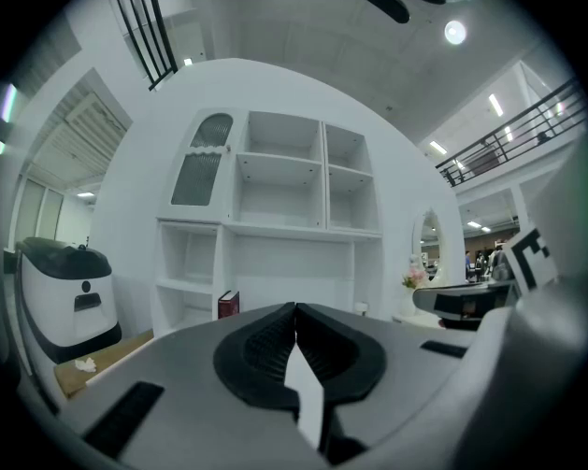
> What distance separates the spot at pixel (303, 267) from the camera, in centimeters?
Approx. 78.3 cm.
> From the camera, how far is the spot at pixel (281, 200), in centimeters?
Approx. 81.8 cm.
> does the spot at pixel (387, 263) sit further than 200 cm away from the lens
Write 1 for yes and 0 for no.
0
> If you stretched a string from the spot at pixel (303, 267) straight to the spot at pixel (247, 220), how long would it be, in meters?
Approx. 0.411 m.
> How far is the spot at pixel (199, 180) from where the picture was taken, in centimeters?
Approx. 50.8 cm.
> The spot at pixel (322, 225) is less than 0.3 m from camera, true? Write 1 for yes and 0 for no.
0
